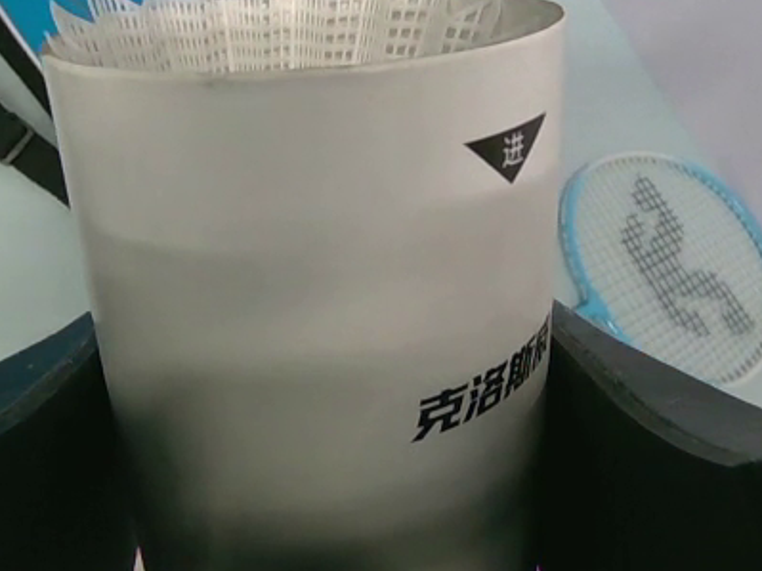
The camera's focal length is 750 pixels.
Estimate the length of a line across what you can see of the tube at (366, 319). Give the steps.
Real size ≈ 5.8 cm
Edges: (94, 319), (549, 319)
Size in pixels = 549 - 94 = 455 px
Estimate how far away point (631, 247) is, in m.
0.568
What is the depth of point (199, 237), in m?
0.074
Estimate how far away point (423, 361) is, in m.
0.082
